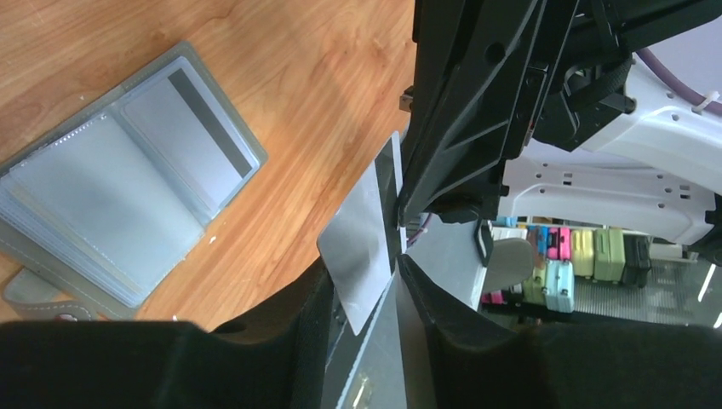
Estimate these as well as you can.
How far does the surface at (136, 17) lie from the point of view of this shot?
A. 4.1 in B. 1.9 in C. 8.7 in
C
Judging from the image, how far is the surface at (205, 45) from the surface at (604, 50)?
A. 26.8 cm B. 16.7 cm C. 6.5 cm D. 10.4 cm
A
